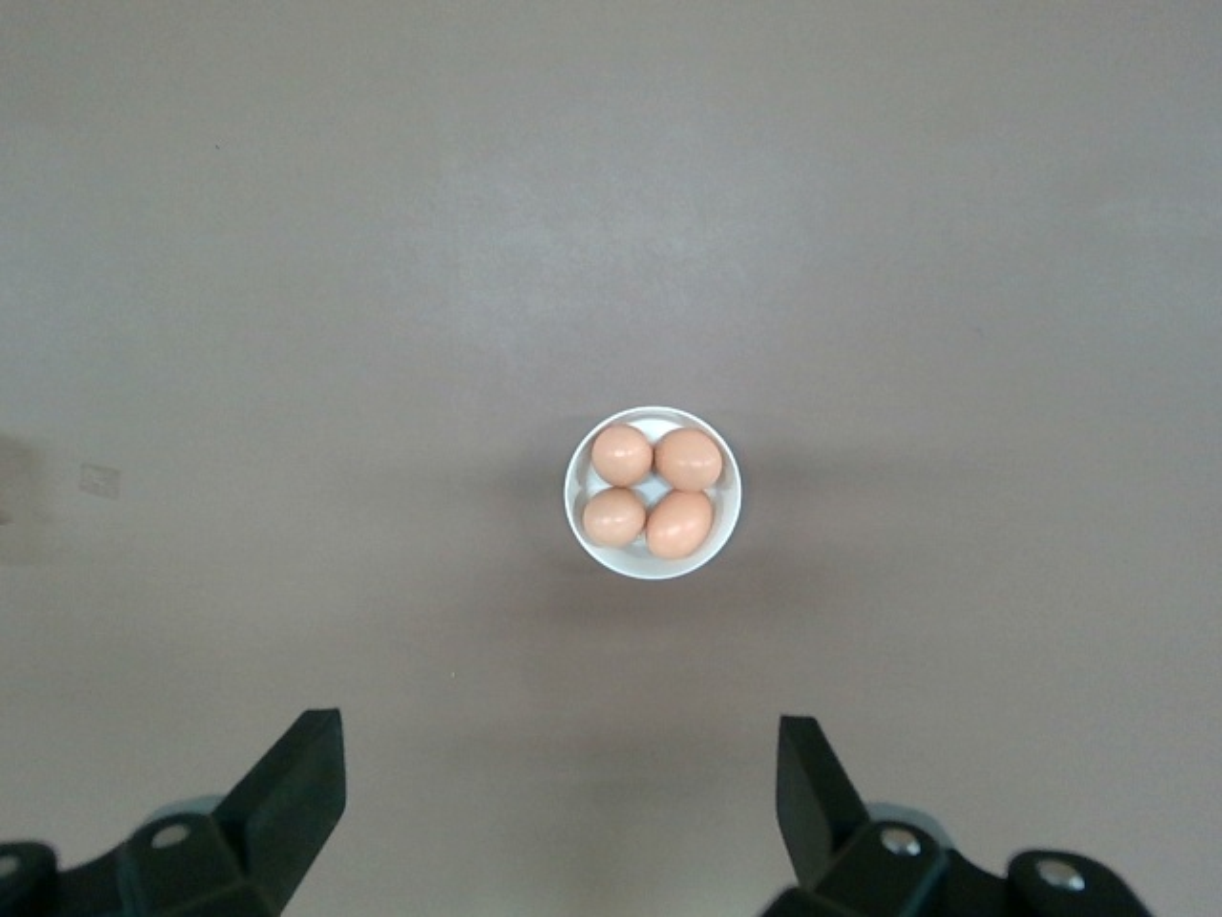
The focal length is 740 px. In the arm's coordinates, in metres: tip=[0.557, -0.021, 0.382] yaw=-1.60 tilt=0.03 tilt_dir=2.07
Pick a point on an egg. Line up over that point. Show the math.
Egg: at (621, 457)
Spot straight below the gripper: (607, 484)
Error right in the image ≈ 0.009 m
Error up in the image ≈ 0.019 m
Image right, in the arm's axes = (cos(yaw), sin(yaw)) = (cos(-1.60), sin(-1.60)) = (-0.029, -1.000)
Image up, in the arm's axes = (-sin(yaw), cos(yaw)) = (1.000, -0.029)
Move = error right × image right + error up × image up = 0.009 × (-0.029, -1.000) + 0.019 × (1.000, -0.029) = (0.019, -0.010) m
Goal = tip + move = (0.557, -0.021) + (0.019, -0.010) = (0.576, -0.031) m
Distance to move = √(0.019² + (-0.010)²) = 0.021 m
Lined up before moving (within 0.02 m)? 0.021 ≥ 0.02, so no
